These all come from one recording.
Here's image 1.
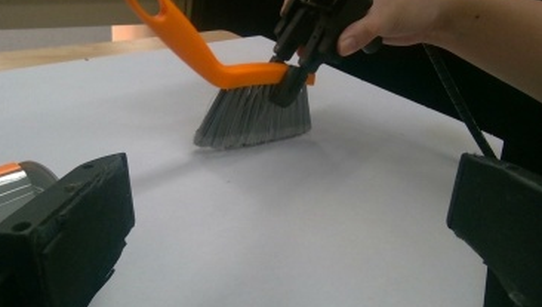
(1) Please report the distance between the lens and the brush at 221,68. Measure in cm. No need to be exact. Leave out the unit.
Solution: 27
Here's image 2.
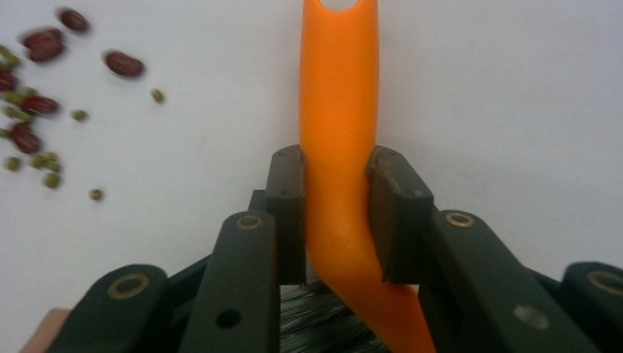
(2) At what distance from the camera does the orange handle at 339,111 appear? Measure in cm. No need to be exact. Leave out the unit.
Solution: 9
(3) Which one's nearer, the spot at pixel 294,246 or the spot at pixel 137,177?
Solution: spot at pixel 294,246
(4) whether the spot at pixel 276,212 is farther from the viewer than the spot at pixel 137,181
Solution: no
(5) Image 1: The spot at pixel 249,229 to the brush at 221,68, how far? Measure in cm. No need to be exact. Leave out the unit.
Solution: 13
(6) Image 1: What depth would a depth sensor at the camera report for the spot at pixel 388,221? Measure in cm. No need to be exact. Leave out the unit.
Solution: 29
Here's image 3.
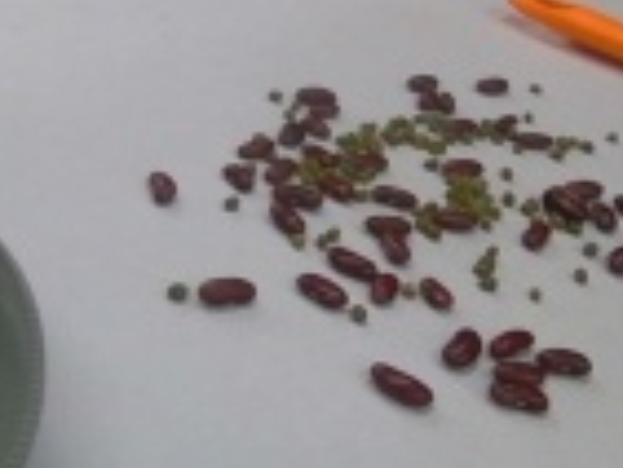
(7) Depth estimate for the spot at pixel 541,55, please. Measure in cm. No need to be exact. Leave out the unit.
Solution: 49
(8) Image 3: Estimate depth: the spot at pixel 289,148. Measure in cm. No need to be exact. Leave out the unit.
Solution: 36
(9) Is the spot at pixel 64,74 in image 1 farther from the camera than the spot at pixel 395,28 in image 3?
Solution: no
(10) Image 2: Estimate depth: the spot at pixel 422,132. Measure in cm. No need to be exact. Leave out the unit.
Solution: 12
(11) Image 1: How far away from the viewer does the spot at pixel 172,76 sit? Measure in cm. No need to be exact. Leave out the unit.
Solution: 44
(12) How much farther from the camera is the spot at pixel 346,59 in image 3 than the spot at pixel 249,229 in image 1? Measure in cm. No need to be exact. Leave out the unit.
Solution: 19
